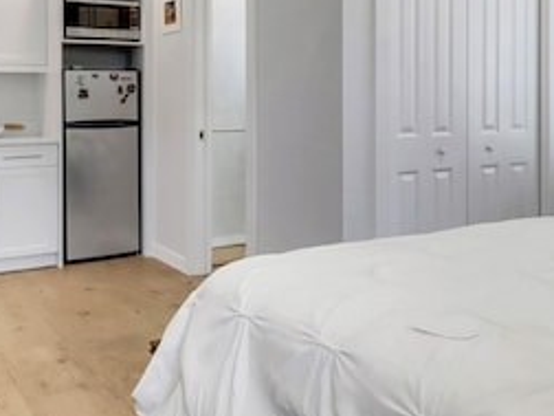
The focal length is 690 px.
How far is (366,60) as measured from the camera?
3.15 metres

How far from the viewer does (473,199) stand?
145 inches

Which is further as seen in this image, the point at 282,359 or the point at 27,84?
the point at 27,84

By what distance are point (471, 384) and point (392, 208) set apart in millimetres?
2398

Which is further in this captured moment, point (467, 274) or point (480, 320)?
point (467, 274)

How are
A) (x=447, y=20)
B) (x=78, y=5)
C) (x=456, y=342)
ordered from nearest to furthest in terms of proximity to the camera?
(x=456, y=342)
(x=447, y=20)
(x=78, y=5)

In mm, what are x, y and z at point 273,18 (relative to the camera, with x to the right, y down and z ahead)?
(-14, -1000, 3536)

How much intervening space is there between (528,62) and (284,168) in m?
1.55

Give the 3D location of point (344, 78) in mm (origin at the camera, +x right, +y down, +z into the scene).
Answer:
(311, -599, 3095)

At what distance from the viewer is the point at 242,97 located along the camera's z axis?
17.6ft

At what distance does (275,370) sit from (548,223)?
3.83ft

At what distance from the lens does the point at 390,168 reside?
3303 mm

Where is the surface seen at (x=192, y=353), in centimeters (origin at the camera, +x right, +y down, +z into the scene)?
(-18, 30, 153)

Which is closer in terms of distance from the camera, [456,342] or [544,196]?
[456,342]

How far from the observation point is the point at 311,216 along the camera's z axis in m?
3.40

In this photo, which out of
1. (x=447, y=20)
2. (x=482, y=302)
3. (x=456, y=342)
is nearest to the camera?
(x=456, y=342)

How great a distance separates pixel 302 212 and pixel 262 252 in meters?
0.42

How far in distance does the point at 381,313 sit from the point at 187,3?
360 centimetres

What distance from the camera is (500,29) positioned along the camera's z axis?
3659mm

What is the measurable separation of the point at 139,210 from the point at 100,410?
8.56 ft

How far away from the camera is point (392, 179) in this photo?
3.33 metres

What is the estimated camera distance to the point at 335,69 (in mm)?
3126

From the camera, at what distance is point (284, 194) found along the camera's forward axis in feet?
11.7
